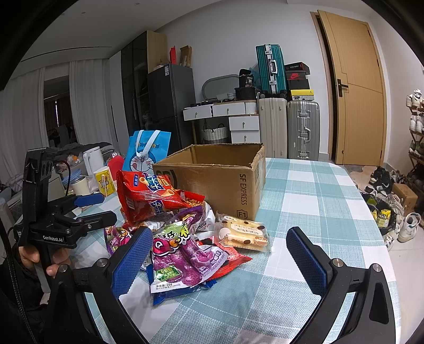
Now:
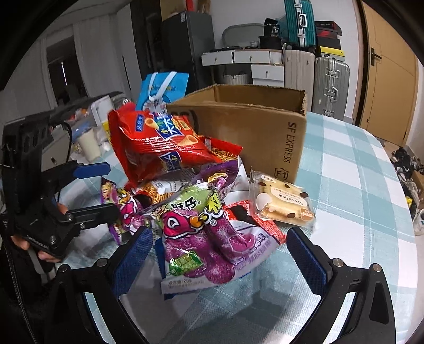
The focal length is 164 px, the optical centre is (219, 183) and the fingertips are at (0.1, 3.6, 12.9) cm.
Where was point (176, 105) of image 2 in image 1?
[159, 165]
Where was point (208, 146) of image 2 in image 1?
[183, 197]
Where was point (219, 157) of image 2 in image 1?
[190, 204]
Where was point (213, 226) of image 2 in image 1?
[184, 245]
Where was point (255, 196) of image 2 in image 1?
[218, 231]
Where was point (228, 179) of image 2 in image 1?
[195, 217]
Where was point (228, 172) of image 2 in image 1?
[196, 214]
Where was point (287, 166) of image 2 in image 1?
[245, 207]
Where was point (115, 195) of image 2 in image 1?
[116, 232]
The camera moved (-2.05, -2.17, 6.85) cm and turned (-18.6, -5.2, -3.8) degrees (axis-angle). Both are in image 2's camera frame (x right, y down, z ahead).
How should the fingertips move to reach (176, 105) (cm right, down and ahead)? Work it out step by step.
Same point in image 1: (159, 165)
Lens distortion: too large to triangulate
Depth ~ 23.3 cm
Right of the camera ~ -7.0 cm
Down from the camera ~ -12.4 cm
From the fingertips = (right, down, depth) - fingertips = (-7.0, -12.4, 23.3) - (0.1, 3.6, 12.9) = (-7.1, -16.0, 10.4) cm
Between the fingers? no
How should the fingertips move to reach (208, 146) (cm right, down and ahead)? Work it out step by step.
Same point in image 1: (183, 197)
Lens distortion: too large to triangulate
Depth ~ 16.4 cm
Right of the camera = (x - centre x) * depth / focal length = (208 - 219) * 16.4 / 164 = -1.1 cm
Down from the camera = (y - centre y) * depth / focal length = (146 - 183) * 16.4 / 164 = -3.7 cm
From the fingertips = (right, down, depth) - fingertips = (-1.1, -3.7, 16.4) - (0.1, 3.6, 12.9) = (-1.2, -7.3, 3.5) cm
Between the fingers? no
